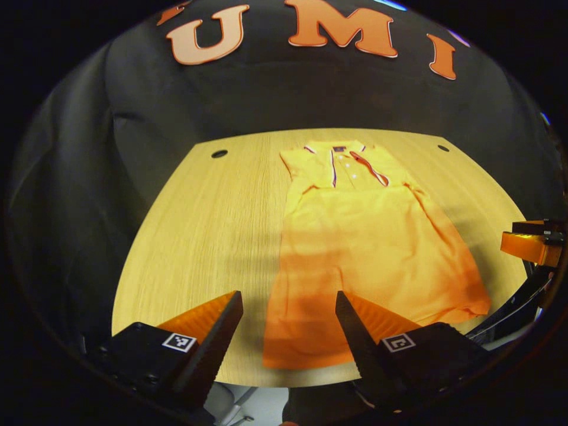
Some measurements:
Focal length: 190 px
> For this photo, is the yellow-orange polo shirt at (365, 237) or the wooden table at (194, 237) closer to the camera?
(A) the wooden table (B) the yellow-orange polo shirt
B
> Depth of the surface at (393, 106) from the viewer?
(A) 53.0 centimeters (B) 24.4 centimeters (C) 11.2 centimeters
A
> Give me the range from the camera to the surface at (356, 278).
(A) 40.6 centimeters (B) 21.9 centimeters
B
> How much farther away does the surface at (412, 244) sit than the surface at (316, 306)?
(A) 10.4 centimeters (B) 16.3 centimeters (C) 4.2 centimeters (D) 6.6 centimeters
C
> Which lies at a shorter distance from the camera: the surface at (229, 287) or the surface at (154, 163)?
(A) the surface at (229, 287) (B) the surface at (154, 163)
A
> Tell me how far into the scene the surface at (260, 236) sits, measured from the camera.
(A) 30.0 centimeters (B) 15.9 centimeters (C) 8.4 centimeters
A
